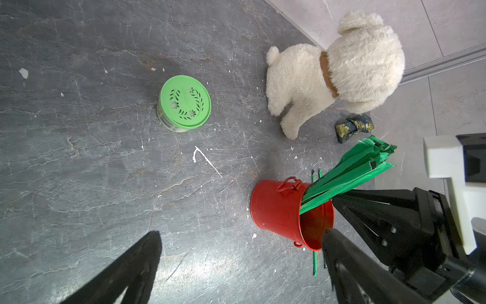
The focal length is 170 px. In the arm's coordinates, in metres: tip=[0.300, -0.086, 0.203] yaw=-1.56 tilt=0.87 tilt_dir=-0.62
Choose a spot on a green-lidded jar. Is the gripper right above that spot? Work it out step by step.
Green-lidded jar: pixel (184, 102)
Spot straight below the gripper: (169, 205)
Gap right in the picture: about -0.003 m
Gap up in the picture: about 0.127 m
Picture right, in the arm's axes = (cos(yaw), sin(yaw)) = (cos(-1.56), sin(-1.56)) = (0.011, -1.000)
Picture up, in the arm's axes = (-sin(yaw), cos(yaw)) = (1.000, 0.011)
Move = gap right * picture right + gap up * picture up = -0.003 * (0.011, -1.000) + 0.127 * (1.000, 0.011) = (0.127, 0.004) m
Goal = tip + move = (0.300, -0.086) + (0.127, 0.004) = (0.427, -0.082) m
Distance to move = sqrt(0.127^2 + 0.004^2) = 0.127 m
Lined up (within 0.02 m)? 0.127 >= 0.02, so no
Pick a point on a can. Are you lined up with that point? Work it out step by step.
Can: pixel (275, 208)
Spot straight below the gripper: (169, 205)
Gap right in the picture: about 0.146 m
Gap up in the picture: about -0.009 m
Picture right, in the arm's axes = (cos(yaw), sin(yaw)) = (cos(-1.56), sin(-1.56)) = (0.011, -1.000)
Picture up, in the arm's axes = (-sin(yaw), cos(yaw)) = (1.000, 0.011)
Move = gap right * picture right + gap up * picture up = 0.146 * (0.011, -1.000) + (-0.009) * (1.000, 0.011) = (-0.007, -0.146) m
Goal = tip + move = (0.300, -0.086) + (-0.007, -0.146) = (0.293, -0.232) m
Distance to move = sqrt((-0.007)^2 + (-0.146)^2) = 0.146 m
Lined up (within 0.02 m)? 0.146 >= 0.02, so no
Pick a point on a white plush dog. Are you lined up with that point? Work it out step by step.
White plush dog: pixel (328, 71)
Spot straight below the gripper: (169, 205)
Gap right in the picture: about 0.225 m
Gap up in the picture: about 0.213 m
Picture right, in the arm's axes = (cos(yaw), sin(yaw)) = (cos(-1.56), sin(-1.56)) = (0.011, -1.000)
Picture up, in the arm's axes = (-sin(yaw), cos(yaw)) = (1.000, 0.011)
Move = gap right * picture right + gap up * picture up = 0.225 * (0.011, -1.000) + 0.213 * (1.000, 0.011) = (0.215, -0.223) m
Goal = tip + move = (0.300, -0.086) + (0.215, -0.223) = (0.515, -0.309) m
Distance to move = sqrt(0.215^2 + (-0.223)^2) = 0.310 m
Lined up (within 0.02 m)? 0.310 >= 0.02, so no
